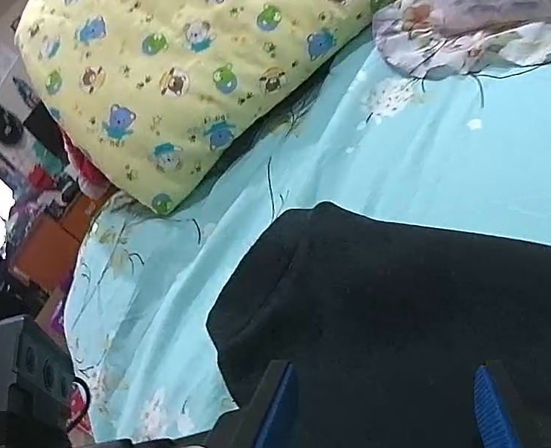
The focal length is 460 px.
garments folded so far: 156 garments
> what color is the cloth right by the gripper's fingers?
black
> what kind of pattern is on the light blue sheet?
a floral print
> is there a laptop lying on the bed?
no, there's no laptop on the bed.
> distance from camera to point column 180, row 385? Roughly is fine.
36 cm, roughly.
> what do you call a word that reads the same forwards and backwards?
it's called a palindrome.
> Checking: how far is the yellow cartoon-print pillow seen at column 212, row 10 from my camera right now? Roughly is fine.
Somewhere near 44 cm.
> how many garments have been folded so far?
156 garments have been folded so far.
